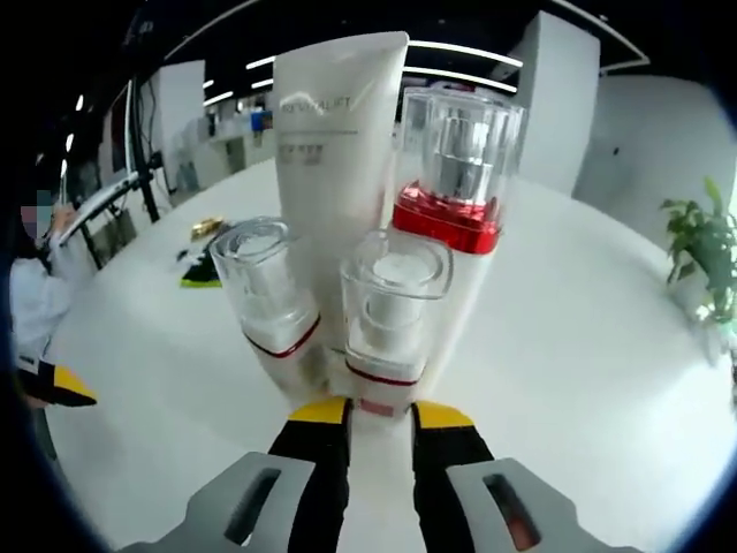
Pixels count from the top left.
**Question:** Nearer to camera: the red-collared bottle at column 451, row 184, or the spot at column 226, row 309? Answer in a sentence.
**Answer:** Between the spot at column 226, row 309 and the red-collared bottle at column 451, row 184, the nearer to the camera turns out to be the red-collared bottle at column 451, row 184.

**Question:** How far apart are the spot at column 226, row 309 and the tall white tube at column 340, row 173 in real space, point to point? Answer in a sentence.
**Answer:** The direct distance between the spot at column 226, row 309 and the tall white tube at column 340, row 173 works out to 0.193 m.

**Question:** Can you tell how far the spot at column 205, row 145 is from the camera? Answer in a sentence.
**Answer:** The image puts the spot at column 205, row 145 at a depth of 2.278 m.

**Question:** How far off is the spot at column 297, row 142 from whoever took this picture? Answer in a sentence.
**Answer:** Along the camera's viewing axis, the spot at column 297, row 142 is 0.073 m out.

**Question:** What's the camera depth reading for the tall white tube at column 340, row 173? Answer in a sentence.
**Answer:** The range from the camera to the tall white tube at column 340, row 173 is 0.075 m.

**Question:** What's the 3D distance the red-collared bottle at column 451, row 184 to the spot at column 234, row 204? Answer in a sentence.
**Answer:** The estimated distance from the spot at column 234, row 204 to the red-collared bottle at column 451, row 184 is 0.471 m.

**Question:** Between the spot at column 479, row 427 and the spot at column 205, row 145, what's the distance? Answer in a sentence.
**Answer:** A string stretched from the spot at column 479, row 427 to the spot at column 205, row 145 would measure 3.926 m.

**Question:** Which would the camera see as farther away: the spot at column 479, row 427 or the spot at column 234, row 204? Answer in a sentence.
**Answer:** Of the spot at column 479, row 427 and the spot at column 234, row 204, the one farther from the camera is the spot at column 234, row 204.

